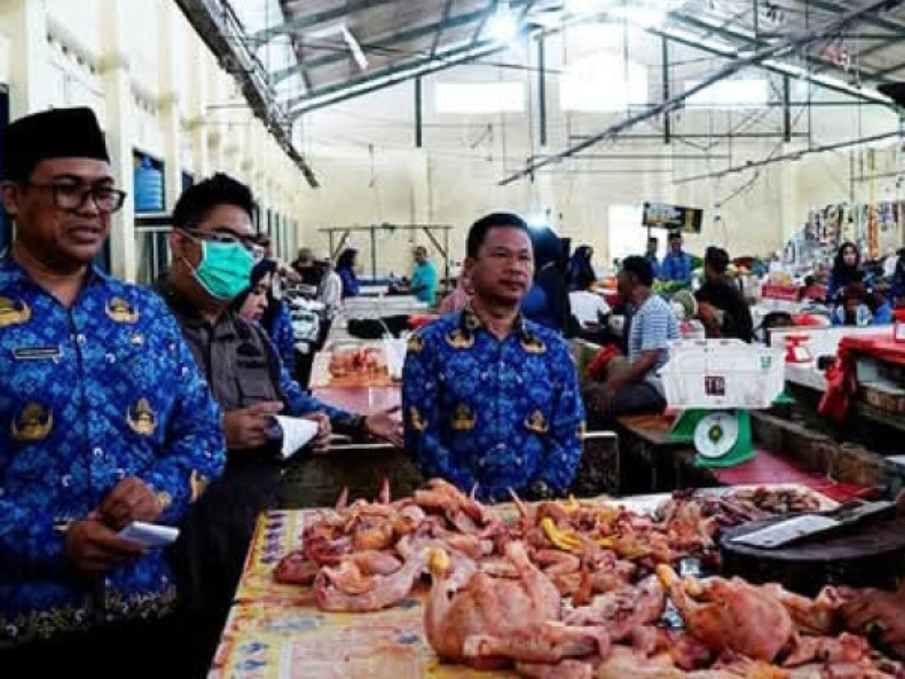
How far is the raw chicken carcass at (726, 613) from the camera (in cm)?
191.8
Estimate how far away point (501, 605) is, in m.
1.985
